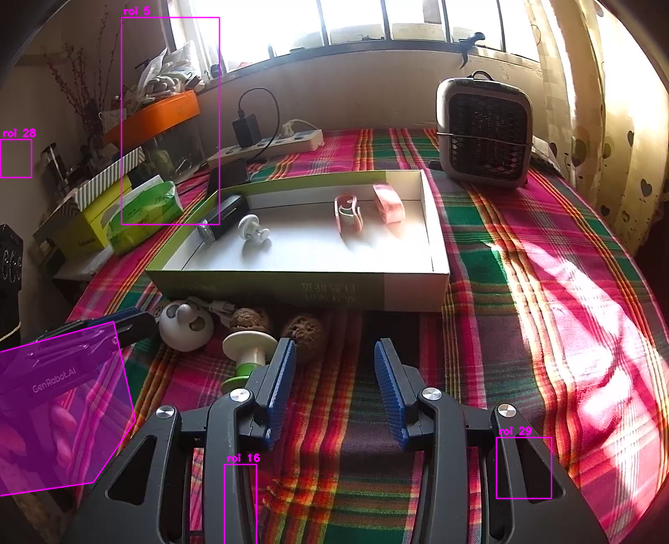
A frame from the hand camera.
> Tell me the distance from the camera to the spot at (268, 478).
103 mm
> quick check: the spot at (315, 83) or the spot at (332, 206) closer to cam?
The spot at (332, 206)
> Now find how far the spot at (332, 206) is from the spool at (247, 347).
183 mm
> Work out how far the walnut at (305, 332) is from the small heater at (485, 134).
278 mm
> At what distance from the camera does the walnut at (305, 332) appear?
138 mm
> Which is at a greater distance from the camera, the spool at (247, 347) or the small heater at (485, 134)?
The small heater
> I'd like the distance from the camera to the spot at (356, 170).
336 mm
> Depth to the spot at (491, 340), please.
137 mm
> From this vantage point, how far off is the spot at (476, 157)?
239 mm
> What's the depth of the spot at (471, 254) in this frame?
189 mm
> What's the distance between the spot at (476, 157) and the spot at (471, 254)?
141 mm
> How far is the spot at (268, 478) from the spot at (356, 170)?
355 mm
